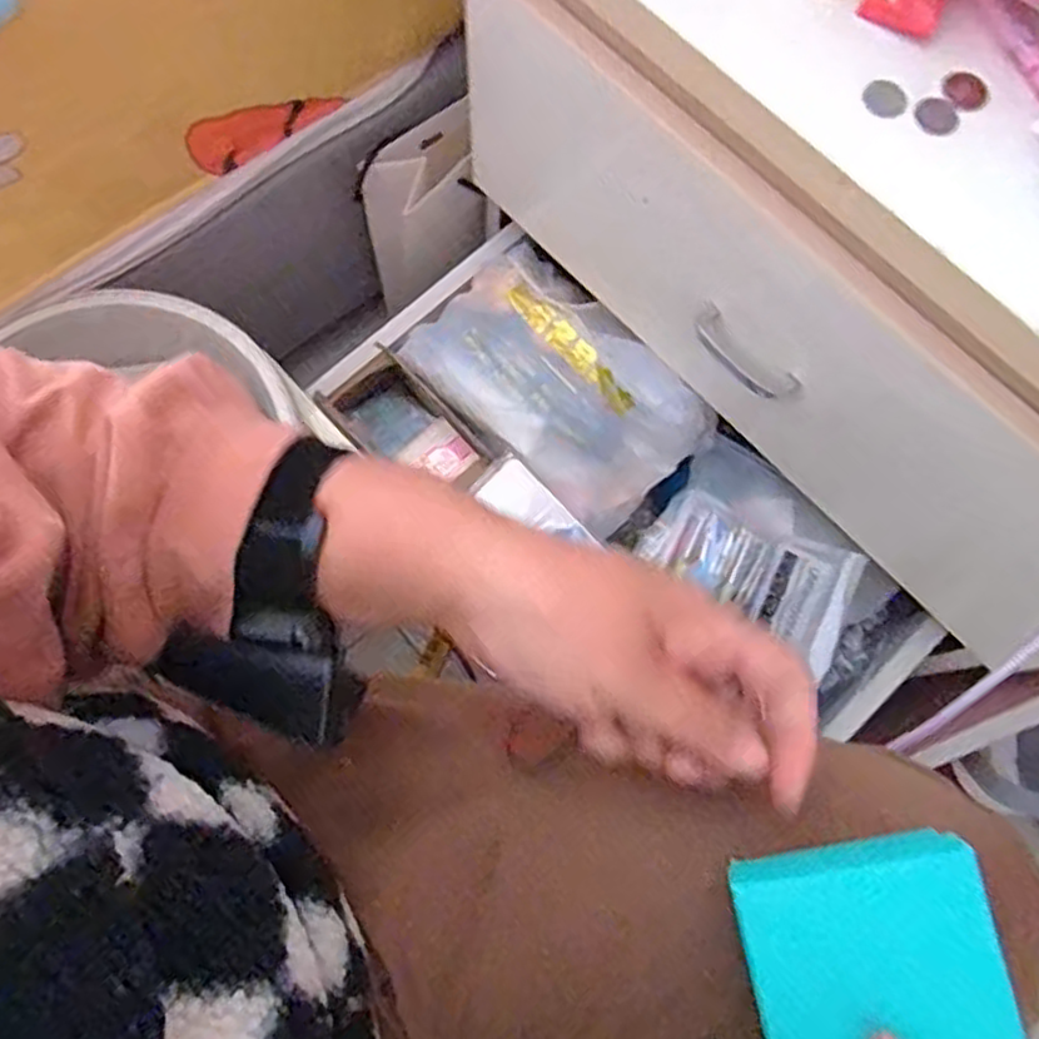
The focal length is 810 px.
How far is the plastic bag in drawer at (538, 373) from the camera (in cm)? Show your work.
Edges: (457, 296), (663, 480)
True span ~ 20.2 cm
Span in the image = sqrt((663 - 457)**2 + (480 - 296)**2) = 276 px
Depth = focal length * true span / span in the image = 810 * 20.2 / 276 = 59.3 cm
